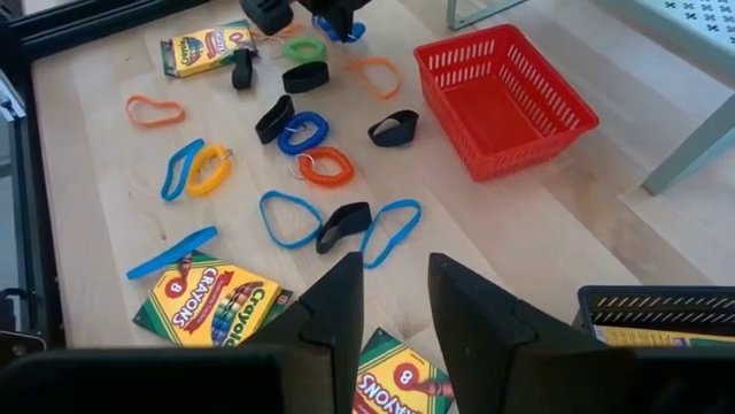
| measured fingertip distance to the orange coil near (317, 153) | 11 inches |
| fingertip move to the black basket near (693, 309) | right 8 inches, down 4 inches, forward 5 inches |
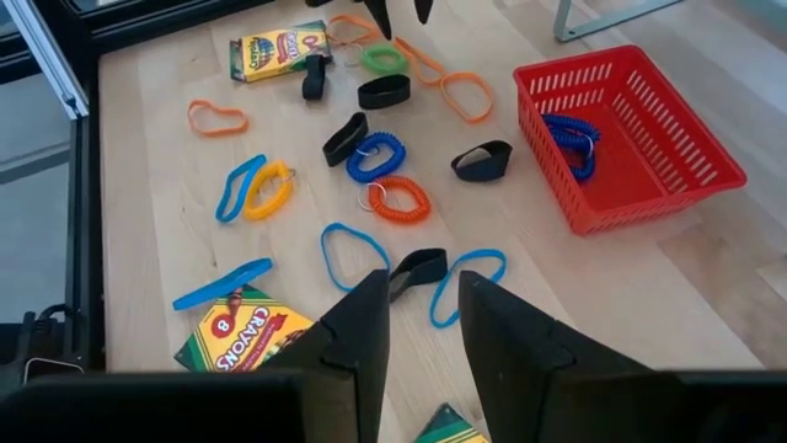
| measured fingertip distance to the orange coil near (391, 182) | 10 inches |
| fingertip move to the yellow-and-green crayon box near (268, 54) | left 6 inches, up 3 inches, forward 15 inches |
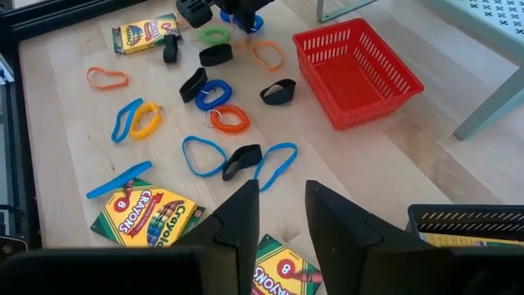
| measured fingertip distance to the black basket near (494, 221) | 10 inches |
